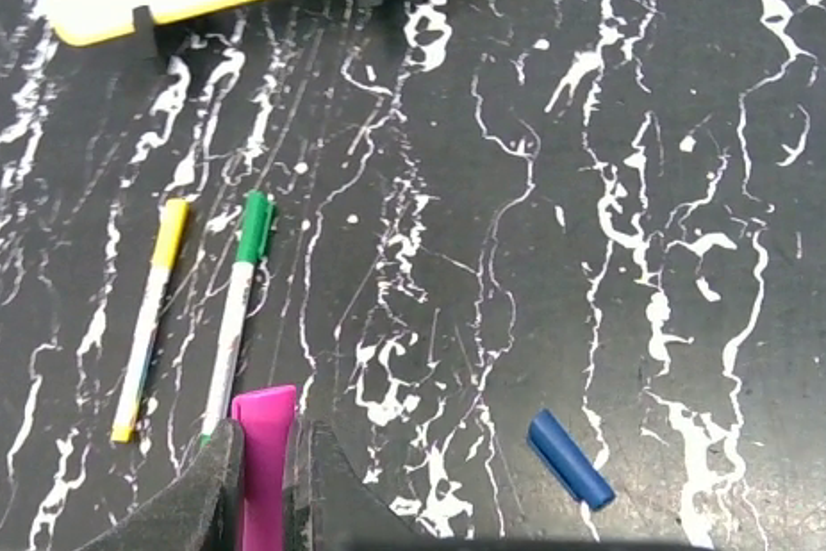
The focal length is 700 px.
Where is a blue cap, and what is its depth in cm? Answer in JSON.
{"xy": [569, 459], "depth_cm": 27.3}
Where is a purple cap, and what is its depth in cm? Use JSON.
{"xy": [264, 419], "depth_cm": 14.4}
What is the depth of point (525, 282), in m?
0.312
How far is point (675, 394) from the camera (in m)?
0.273
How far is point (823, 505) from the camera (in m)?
0.242
